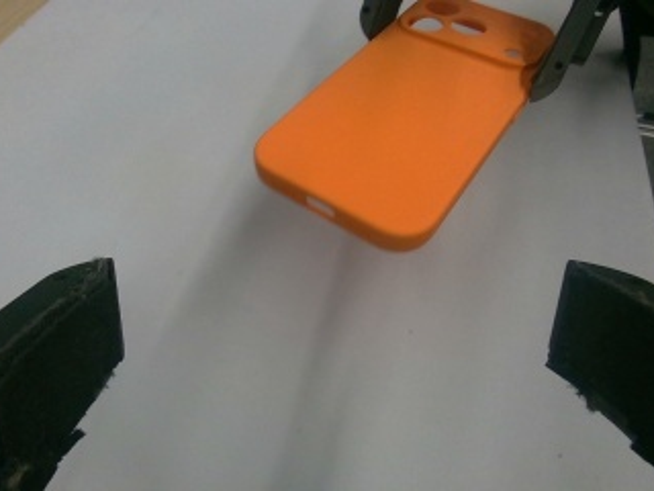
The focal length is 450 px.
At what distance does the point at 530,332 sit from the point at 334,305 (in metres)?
0.10

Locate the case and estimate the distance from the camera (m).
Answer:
(395,144), 0.167 m

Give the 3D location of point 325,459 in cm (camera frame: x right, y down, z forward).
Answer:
(-0.1, 9.3, 19.2)

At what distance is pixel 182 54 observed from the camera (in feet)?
1.15

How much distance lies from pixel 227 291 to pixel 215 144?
0.11m

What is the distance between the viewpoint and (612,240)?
267mm

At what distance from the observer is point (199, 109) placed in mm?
314

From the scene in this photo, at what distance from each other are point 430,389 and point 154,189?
0.20 m

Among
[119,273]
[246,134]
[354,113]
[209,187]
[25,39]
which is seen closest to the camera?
[354,113]

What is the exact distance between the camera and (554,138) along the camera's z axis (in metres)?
0.31

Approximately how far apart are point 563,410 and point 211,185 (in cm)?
22.3

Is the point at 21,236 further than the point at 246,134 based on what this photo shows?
No

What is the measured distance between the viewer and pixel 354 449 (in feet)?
0.64

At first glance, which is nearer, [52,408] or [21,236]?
[52,408]

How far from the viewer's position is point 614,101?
0.34 metres

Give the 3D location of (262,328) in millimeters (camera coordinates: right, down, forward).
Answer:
(-33, 42, 225)

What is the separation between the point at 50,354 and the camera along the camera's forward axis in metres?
0.06

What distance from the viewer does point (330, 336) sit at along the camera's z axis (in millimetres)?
224
